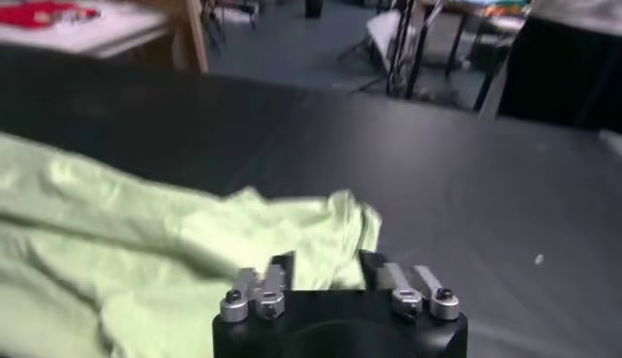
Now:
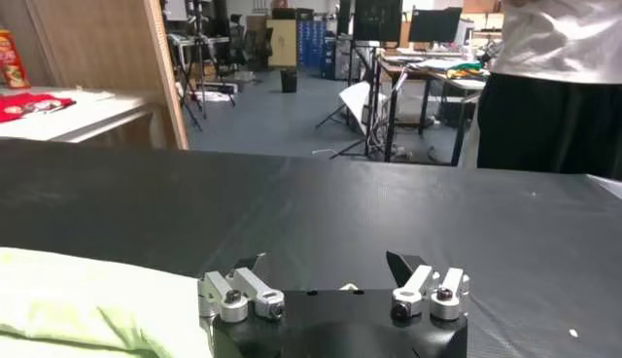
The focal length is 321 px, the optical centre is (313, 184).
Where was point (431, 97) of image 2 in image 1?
[464, 36]
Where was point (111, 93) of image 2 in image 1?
[133, 6]
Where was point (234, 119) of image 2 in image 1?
[254, 42]
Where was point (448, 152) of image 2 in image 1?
[472, 96]
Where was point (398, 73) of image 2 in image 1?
[432, 5]
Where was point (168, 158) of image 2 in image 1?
[194, 81]
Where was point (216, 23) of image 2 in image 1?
out of view
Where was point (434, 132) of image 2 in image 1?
[461, 75]
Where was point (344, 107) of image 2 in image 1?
[370, 39]
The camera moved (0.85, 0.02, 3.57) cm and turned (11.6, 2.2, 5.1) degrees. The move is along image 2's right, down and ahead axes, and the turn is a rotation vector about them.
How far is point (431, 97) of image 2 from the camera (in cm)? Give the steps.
Match in image 1: (464, 36)
Lens distortion: small
Without the rotation = (464, 36) rotated by (-11.6, -2.2, -5.1) degrees = (430, 100)
Parallax in y = 100 − 97 = 3 px, too small to triangulate
Depth ≈ 413.0 cm
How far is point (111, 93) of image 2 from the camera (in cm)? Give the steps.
Match in image 1: (133, 6)
Lens distortion: small
Without the rotation = (133, 6) rotated by (-11.6, -2.2, -5.1) degrees = (120, 96)
Parallax in x = 120 − 111 = 9 px, too small to triangulate
Depth ≈ 113.9 cm
